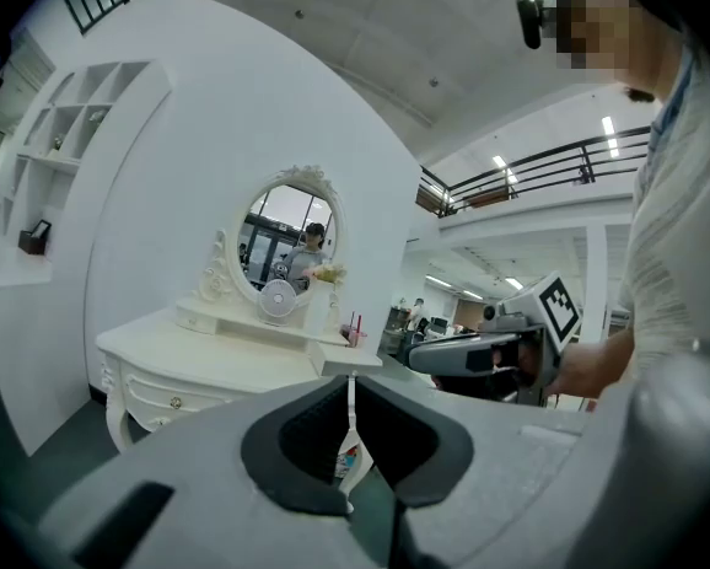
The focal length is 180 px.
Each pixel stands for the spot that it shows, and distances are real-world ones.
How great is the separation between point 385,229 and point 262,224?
652mm

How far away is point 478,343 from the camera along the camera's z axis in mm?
136

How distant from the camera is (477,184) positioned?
2985mm

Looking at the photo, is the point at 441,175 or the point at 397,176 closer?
the point at 397,176

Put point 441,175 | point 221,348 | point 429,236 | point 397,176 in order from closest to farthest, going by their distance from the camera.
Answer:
1. point 221,348
2. point 397,176
3. point 429,236
4. point 441,175

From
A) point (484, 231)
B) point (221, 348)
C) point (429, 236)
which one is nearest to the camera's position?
point (221, 348)

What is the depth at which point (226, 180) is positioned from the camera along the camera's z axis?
676 mm

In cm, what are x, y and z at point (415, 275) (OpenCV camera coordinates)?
(153.7, -21.9, 456.8)

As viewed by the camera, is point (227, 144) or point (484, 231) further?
point (484, 231)

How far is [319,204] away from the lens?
88.7cm

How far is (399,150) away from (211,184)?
1104 millimetres

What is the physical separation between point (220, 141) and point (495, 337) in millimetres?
1182

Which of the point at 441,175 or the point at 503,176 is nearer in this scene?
the point at 503,176

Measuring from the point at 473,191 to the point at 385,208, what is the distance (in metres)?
3.227

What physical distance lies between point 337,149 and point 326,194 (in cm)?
27.8

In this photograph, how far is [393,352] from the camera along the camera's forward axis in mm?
4168

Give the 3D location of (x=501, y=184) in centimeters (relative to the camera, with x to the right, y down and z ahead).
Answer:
(244.3, -165.6, 240.4)

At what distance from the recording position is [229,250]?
0.703 metres

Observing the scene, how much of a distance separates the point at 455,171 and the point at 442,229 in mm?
2268

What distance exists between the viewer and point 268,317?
0.716 meters

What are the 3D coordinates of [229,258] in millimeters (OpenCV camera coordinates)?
(-542, -112, 705)

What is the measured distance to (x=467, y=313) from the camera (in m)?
5.566

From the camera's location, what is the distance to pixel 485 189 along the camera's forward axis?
2.741 metres
